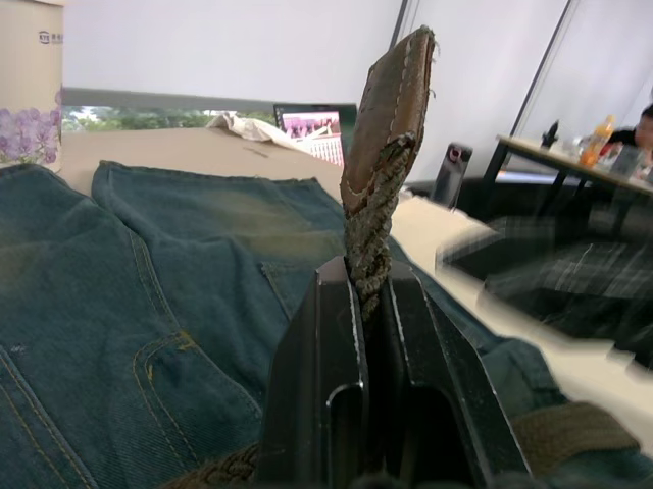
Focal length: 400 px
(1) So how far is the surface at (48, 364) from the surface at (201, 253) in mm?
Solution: Somewhere around 134 mm.
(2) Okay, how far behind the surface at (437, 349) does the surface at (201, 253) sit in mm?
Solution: 255 mm.
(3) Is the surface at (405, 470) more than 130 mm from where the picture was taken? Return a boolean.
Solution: false
